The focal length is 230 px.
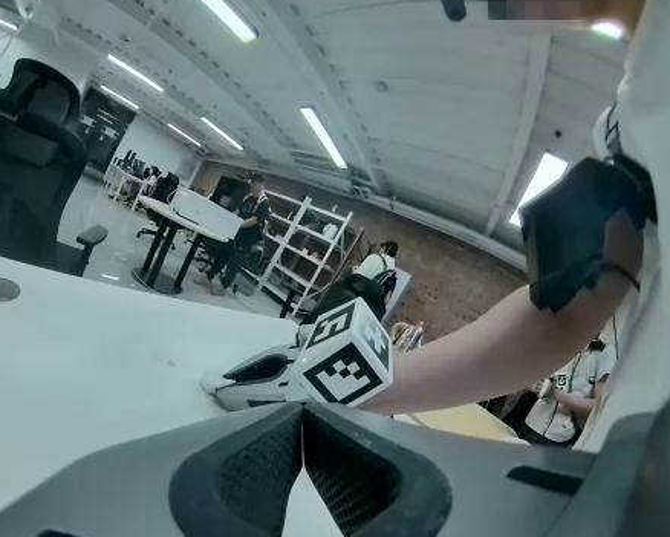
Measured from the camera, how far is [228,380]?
236 millimetres

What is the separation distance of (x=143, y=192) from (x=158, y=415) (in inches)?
224.07

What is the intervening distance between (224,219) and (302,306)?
2.119 m

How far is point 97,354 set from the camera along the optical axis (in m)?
0.166

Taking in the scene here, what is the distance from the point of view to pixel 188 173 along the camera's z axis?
4.693 metres

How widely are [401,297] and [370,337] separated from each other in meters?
3.266

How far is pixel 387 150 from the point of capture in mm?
3128

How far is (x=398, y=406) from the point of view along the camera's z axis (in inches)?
8.27

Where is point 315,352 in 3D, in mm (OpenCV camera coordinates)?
(-15, 69, 182)

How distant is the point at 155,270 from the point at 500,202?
3768mm

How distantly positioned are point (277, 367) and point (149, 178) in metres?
5.901

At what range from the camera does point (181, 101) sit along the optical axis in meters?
3.513

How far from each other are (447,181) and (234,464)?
3.607 meters

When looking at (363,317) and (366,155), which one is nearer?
(363,317)

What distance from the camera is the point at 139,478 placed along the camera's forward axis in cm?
3.2

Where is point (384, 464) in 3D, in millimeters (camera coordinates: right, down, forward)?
(18, 60, 58)

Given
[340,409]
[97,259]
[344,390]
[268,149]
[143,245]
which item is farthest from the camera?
[268,149]

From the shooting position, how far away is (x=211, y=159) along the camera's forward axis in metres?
4.901

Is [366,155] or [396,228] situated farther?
[396,228]

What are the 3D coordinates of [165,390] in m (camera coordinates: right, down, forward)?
(-0.188, 0.137, 0.195)

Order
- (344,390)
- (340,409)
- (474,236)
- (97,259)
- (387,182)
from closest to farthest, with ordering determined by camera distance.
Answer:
(340,409)
(344,390)
(97,259)
(474,236)
(387,182)

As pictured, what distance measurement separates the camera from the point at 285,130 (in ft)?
12.299

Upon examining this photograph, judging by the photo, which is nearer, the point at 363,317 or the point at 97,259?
the point at 363,317
